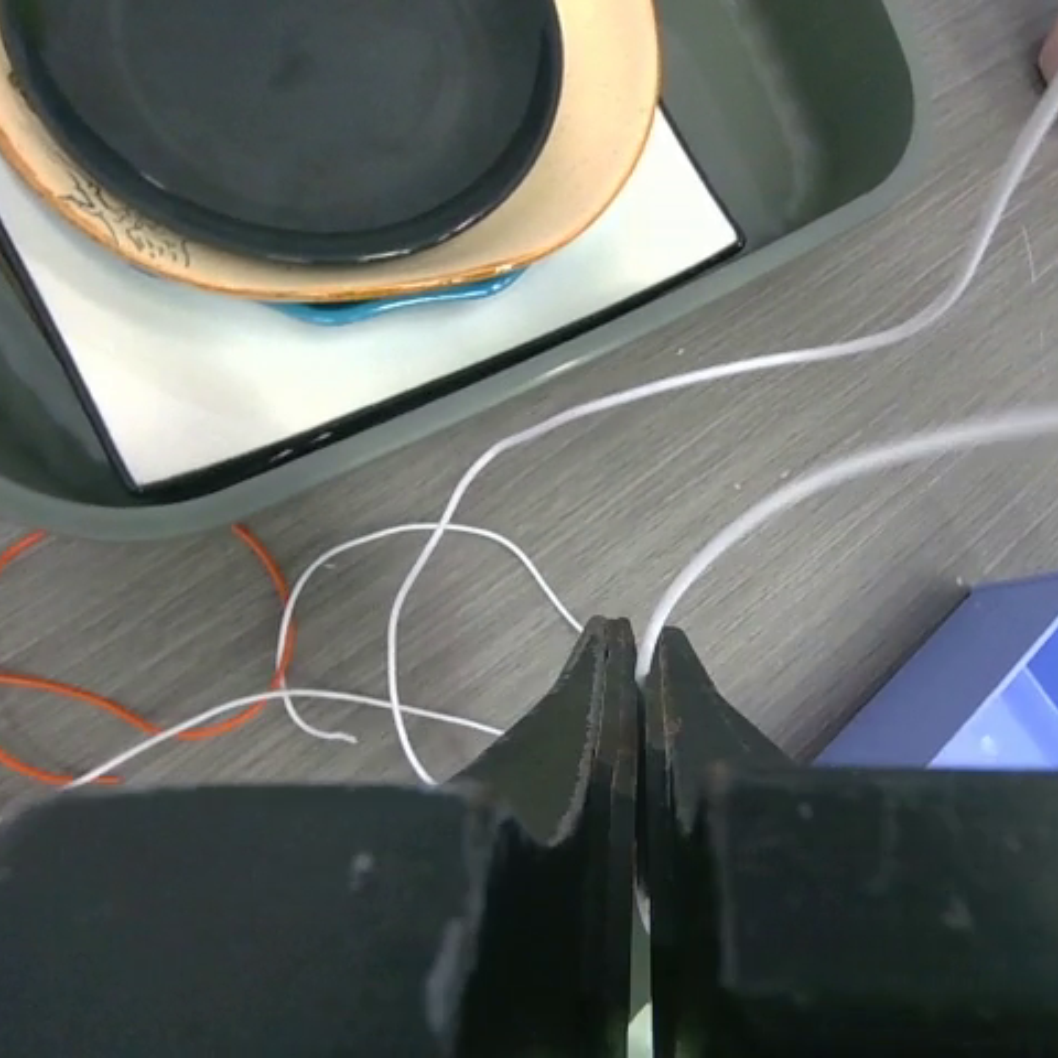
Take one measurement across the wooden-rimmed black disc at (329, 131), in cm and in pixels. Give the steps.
Physical span ≈ 13.1 cm
Endpoints: (51, 131), (547, 131)
Span in pixels = 547 - 51 = 496 px
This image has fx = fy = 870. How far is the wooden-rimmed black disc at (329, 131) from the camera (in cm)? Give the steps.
Depth = focal length * physical span / span in pixels = 870 * 13.1 / 496 = 23.0 cm
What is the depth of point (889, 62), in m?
0.328
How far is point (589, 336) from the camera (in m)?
0.263
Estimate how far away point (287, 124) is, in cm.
25.1
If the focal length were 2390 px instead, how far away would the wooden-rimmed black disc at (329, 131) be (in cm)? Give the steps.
Depth = focal length * physical span / span in pixels = 2390 * 13.1 / 496 = 63.1 cm
